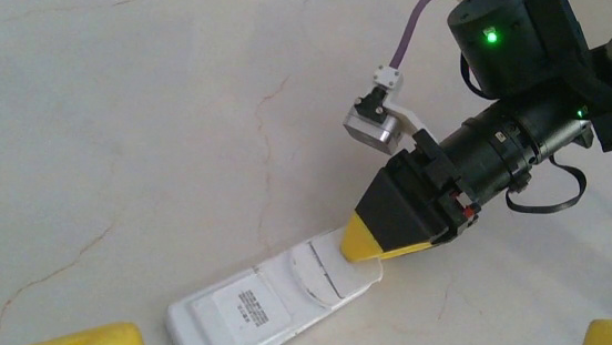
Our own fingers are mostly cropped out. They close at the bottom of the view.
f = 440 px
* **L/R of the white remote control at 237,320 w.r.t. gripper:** left
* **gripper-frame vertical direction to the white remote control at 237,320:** down
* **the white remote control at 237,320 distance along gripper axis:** 14.0 centimeters
